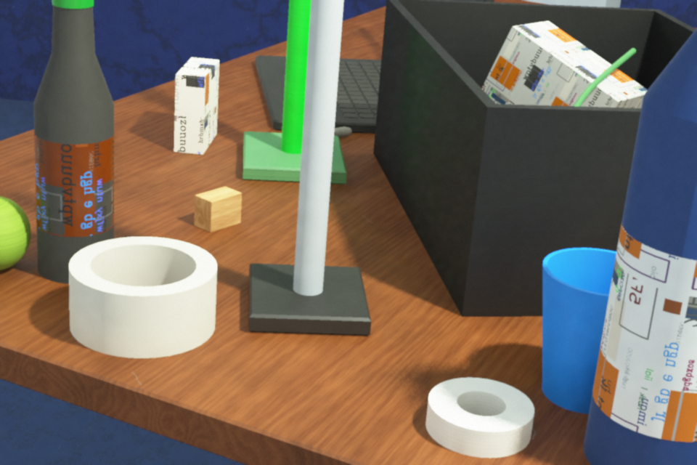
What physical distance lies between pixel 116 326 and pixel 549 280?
0.30 m

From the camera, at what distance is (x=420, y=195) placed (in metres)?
1.08

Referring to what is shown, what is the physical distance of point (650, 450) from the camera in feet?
2.33

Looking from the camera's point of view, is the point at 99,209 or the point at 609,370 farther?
the point at 99,209

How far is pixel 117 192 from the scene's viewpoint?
113.2 centimetres

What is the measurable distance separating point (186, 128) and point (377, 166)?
204mm

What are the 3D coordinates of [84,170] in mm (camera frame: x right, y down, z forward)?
(-200, -47, 904)

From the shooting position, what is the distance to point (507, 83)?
116.6cm

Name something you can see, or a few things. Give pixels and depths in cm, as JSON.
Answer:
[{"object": "block", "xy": [218, 209], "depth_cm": 105.3}, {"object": "bottle", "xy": [72, 144], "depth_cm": 89.4}]

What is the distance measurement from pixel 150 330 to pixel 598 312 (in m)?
0.30

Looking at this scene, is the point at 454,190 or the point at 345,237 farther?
the point at 345,237

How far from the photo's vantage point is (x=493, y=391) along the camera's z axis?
0.79 m

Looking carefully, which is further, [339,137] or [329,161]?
[339,137]

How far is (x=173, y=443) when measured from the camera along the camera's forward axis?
8.110 ft

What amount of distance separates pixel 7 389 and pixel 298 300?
188.2cm

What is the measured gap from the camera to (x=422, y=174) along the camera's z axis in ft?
3.52

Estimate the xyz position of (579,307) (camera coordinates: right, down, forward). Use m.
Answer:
(0.149, 0.049, 0.773)

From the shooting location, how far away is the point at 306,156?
0.88m
